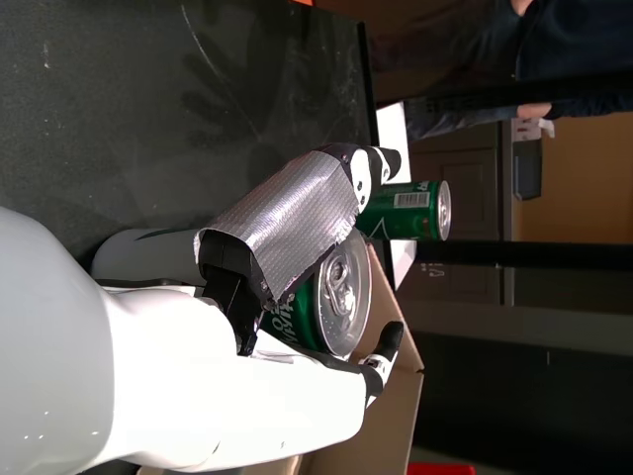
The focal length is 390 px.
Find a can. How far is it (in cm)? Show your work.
Position in the image: (407, 210)
Opposite edges: (403, 184), (403, 238)
Size in pixels = 238 - 184 = 54 px
True size ~ 4.7 cm
Depth = focal length * true size / size in pixels = 390 * 4.7 / 54 = 33.9 cm
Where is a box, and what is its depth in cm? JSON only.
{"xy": [379, 449], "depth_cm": 37.9}
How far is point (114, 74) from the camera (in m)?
0.199
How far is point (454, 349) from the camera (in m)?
2.272
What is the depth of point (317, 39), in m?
0.400
